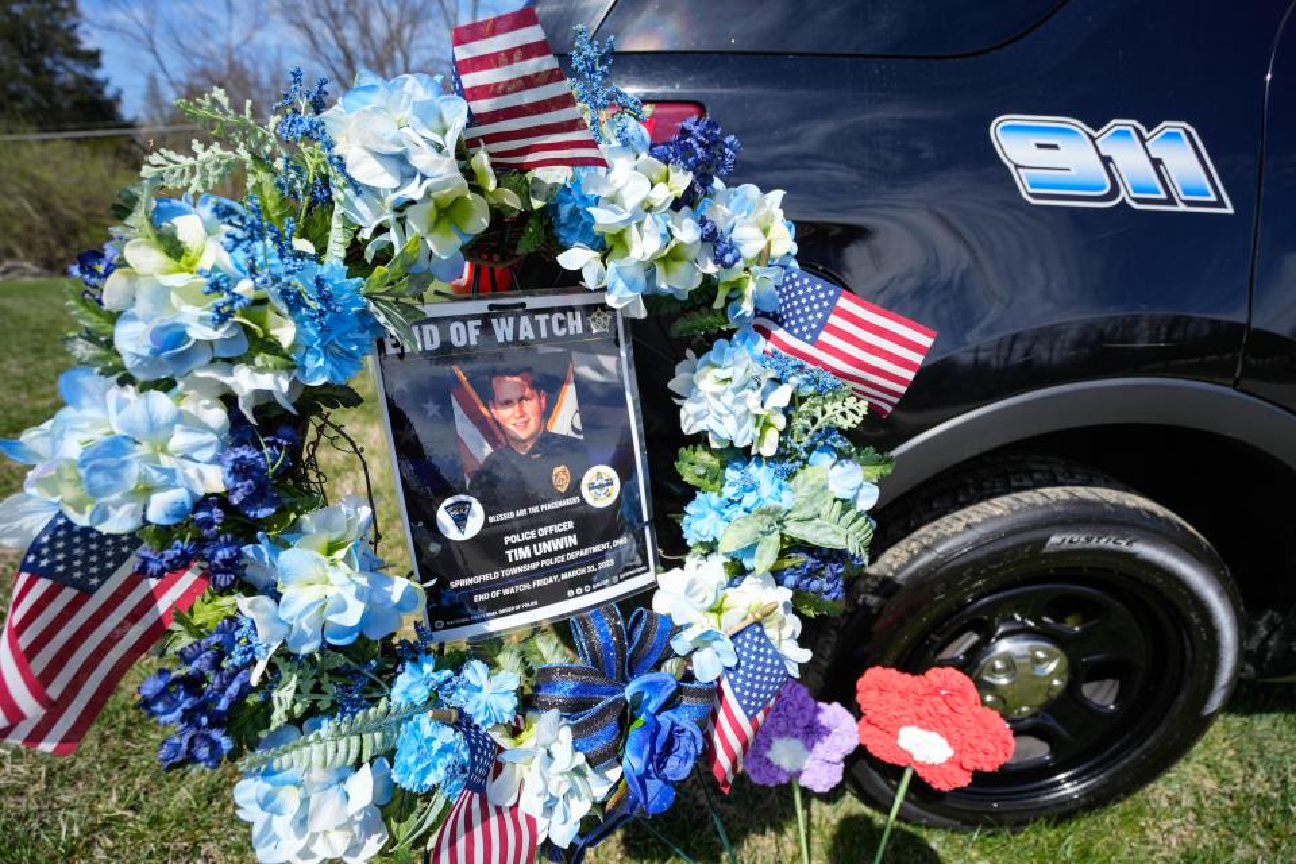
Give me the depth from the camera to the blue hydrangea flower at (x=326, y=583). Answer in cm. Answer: 73.5 cm.
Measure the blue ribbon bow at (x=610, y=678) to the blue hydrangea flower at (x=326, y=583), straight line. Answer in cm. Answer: 30.4 cm.
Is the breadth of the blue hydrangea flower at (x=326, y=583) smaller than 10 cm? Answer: No.
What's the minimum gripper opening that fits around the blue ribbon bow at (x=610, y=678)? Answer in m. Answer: 0.140 m.
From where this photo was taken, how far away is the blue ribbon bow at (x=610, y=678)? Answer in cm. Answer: 89.1 cm.
